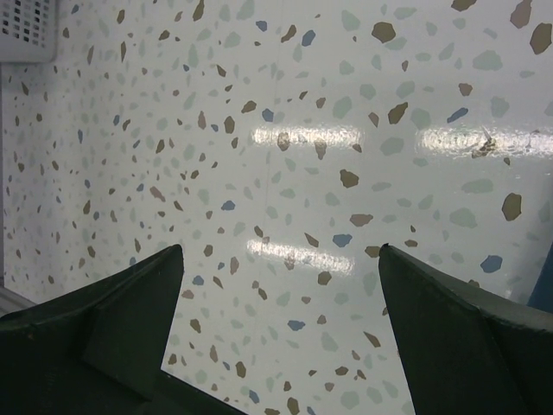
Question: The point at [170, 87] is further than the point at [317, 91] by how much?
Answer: Approx. 9.2 cm.

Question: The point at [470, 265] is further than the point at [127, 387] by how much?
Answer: Approx. 17.0 cm.

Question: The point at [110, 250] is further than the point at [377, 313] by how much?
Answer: Approx. 18.5 cm.

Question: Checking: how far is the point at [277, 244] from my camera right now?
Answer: Approx. 35.1 cm.

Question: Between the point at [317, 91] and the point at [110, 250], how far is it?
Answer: Approx. 37.2 cm.

